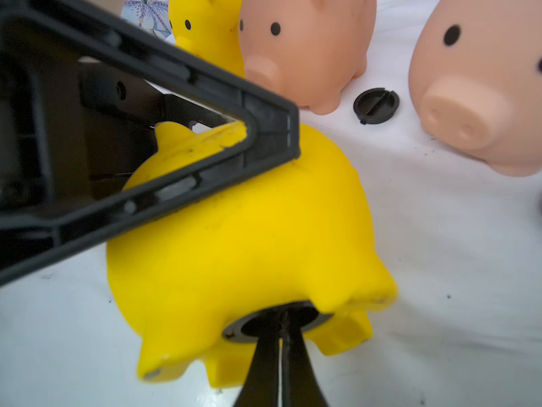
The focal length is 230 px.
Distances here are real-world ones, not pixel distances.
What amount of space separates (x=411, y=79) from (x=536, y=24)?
2.05 inches

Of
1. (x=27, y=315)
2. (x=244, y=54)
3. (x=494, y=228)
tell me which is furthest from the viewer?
(x=27, y=315)

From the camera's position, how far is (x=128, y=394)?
15.3 centimetres

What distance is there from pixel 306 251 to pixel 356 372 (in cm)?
9.2

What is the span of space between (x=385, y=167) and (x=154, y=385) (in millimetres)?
205

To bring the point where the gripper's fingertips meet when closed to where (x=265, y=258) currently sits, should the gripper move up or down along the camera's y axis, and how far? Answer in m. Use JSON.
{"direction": "up", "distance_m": 0.033}

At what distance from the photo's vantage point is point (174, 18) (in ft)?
0.768

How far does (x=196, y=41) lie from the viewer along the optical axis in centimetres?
23.4

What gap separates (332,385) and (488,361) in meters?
0.072

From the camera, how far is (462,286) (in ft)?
0.383

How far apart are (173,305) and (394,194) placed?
0.144m

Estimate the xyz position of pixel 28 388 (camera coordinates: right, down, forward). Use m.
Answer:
(-0.182, 0.130, 0.182)

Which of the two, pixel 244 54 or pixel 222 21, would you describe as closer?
pixel 244 54

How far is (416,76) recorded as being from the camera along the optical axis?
12.2cm

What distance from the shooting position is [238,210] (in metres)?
0.066

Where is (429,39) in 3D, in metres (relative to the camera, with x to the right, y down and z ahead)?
(0.081, -0.078, 0.111)

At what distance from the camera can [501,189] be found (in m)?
0.130

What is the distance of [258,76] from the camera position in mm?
171

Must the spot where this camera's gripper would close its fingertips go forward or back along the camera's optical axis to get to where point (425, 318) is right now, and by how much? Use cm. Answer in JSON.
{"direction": "forward", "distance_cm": 2.0}

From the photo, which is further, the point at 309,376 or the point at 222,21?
the point at 222,21

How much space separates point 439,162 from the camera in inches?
5.91

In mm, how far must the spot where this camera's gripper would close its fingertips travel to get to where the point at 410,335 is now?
72

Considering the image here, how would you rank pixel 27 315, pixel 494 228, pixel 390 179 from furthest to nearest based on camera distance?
pixel 27 315 > pixel 390 179 > pixel 494 228

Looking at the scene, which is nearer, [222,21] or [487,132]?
[487,132]

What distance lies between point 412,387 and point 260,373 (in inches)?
3.51

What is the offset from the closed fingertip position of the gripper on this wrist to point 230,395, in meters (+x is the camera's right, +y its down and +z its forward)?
(-0.026, 0.053, 0.035)

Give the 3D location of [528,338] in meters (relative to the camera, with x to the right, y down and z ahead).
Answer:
(0.117, 0.057, 0.101)
